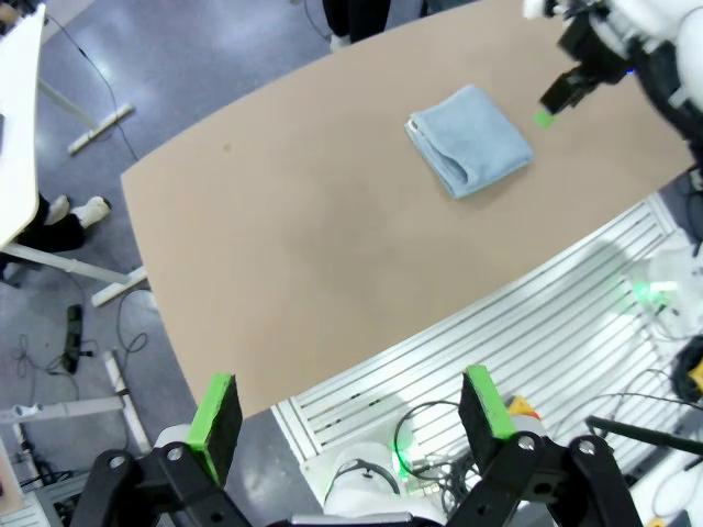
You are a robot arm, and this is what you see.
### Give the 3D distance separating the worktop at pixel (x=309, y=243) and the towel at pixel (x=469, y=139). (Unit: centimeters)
36.2

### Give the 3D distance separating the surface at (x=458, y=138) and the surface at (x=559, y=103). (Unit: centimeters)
29.9

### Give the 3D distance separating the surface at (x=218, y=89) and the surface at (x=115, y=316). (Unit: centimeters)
125.3

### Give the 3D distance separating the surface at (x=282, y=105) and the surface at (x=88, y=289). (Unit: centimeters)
159.7

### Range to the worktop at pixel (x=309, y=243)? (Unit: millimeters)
708

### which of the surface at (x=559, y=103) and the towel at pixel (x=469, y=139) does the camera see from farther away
towel at pixel (x=469, y=139)

